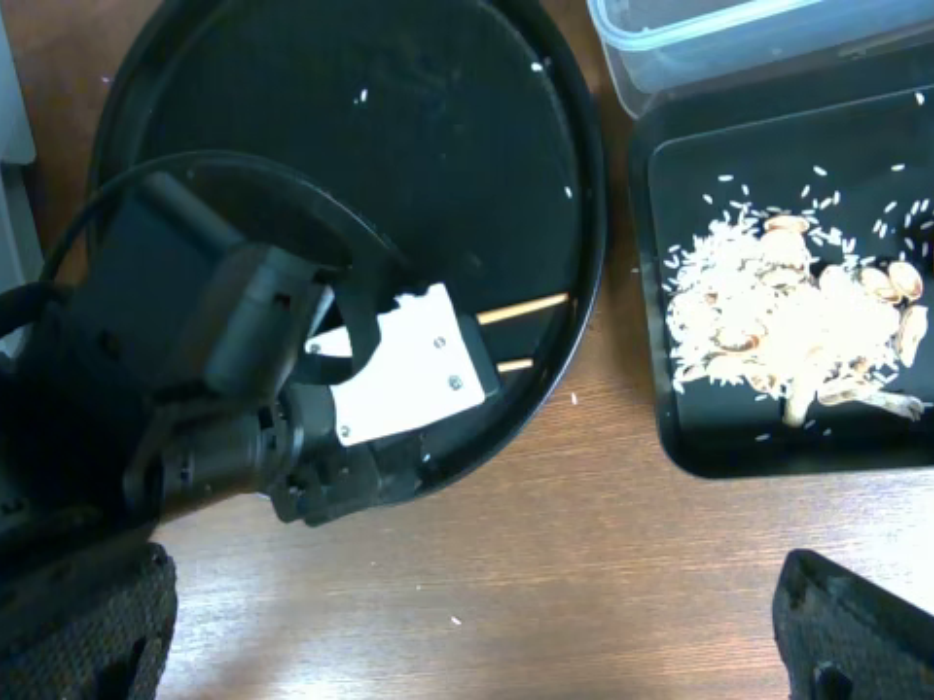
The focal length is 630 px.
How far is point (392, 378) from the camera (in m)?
0.280
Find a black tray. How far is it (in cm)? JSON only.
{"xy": [837, 119], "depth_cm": 31.7}
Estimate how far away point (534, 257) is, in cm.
36.8
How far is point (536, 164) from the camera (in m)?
0.363
